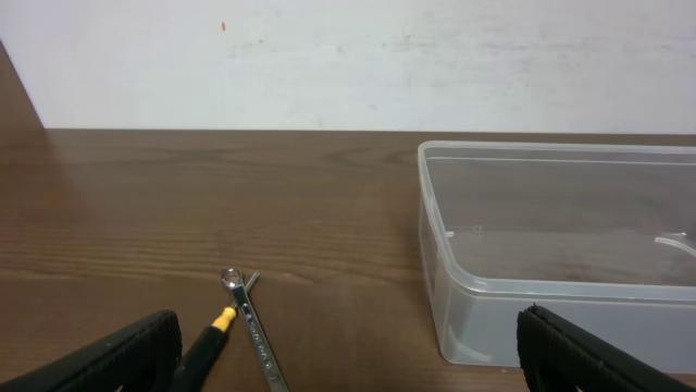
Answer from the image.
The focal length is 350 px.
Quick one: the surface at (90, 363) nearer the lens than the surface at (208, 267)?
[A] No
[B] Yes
[B]
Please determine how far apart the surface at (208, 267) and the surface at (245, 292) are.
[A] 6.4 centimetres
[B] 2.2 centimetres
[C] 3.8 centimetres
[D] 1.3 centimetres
[A]
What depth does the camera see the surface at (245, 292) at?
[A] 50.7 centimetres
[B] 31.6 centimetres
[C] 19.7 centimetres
[B]
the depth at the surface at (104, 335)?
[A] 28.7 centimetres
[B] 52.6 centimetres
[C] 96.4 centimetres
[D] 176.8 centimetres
[A]
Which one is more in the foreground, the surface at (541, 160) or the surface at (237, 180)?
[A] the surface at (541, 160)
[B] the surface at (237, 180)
[A]
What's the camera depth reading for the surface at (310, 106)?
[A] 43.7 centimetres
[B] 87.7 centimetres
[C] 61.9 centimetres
[C]
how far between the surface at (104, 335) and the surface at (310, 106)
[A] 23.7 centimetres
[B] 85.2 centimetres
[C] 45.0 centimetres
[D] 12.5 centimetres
[C]
